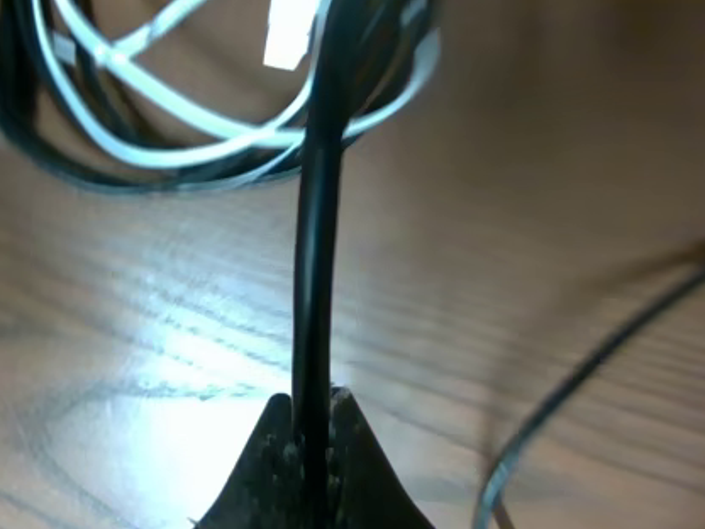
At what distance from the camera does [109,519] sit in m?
0.209

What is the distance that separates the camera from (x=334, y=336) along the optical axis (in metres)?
0.196

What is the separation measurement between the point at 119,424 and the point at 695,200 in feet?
0.704

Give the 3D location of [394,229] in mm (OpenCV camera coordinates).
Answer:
(14, -12, 189)

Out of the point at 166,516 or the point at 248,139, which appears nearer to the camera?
the point at 248,139

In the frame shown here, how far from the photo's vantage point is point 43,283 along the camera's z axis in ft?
0.638

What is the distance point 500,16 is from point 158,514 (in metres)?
0.216

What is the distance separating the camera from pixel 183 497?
0.207 meters

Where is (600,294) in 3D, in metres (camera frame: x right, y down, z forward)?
(0.082, 0.010, 0.192)

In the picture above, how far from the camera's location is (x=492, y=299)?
192 mm

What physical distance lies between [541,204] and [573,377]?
60 mm

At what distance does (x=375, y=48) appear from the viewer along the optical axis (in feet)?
0.584

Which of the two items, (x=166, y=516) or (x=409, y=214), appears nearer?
(x=409, y=214)

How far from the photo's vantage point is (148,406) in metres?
0.201

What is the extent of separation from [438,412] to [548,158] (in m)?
0.094

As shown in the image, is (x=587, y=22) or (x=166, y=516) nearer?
(x=587, y=22)

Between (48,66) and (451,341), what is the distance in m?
0.169

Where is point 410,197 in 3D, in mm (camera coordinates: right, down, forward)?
(19, -23, 187)

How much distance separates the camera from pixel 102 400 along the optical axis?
0.201 metres

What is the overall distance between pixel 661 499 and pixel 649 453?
1.7cm

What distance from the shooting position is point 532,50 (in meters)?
0.179
